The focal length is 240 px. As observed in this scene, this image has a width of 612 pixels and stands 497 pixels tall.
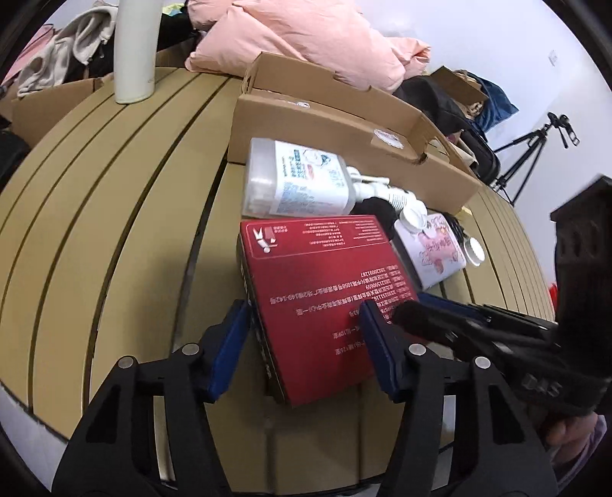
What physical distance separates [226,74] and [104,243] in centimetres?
36.1

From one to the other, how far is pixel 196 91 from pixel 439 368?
1.267ft

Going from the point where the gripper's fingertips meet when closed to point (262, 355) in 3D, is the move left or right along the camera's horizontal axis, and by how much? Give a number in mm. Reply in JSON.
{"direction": "left", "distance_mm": 24}

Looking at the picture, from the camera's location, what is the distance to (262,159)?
0.15 meters

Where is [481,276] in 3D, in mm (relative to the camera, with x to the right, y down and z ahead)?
(243, 45, 254)

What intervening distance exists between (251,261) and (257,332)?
0.04m

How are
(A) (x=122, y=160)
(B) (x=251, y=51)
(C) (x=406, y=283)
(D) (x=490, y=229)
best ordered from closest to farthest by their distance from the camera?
(C) (x=406, y=283) < (A) (x=122, y=160) < (B) (x=251, y=51) < (D) (x=490, y=229)

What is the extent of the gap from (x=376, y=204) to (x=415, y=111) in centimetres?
28.9

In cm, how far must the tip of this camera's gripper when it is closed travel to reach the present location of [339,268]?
2.9

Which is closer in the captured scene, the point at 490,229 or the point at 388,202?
the point at 388,202

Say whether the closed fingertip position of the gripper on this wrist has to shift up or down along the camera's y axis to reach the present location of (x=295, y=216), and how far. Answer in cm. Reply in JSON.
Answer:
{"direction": "up", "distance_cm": 5.4}

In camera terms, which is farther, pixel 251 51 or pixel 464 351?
pixel 251 51

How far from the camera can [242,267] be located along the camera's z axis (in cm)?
13.4

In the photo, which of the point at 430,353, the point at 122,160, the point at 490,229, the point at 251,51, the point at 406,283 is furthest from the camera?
the point at 490,229

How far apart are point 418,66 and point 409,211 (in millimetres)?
449

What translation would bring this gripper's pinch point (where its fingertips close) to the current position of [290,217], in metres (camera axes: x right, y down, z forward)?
(-0.009, -0.053, 0.038)

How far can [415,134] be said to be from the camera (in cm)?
36.9

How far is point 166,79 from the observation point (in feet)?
0.88

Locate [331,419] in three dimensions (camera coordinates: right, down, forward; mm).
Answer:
(17, 108, 115)

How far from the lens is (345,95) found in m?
0.33

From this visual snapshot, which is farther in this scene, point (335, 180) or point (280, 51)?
point (280, 51)

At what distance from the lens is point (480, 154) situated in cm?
52.3

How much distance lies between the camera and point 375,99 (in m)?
0.33

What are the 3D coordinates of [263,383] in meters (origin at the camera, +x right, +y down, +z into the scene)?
(-0.023, 0.081, 0.117)

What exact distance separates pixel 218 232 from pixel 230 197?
0.04 m

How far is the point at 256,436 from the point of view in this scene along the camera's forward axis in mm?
97

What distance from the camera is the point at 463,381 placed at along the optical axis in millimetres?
56
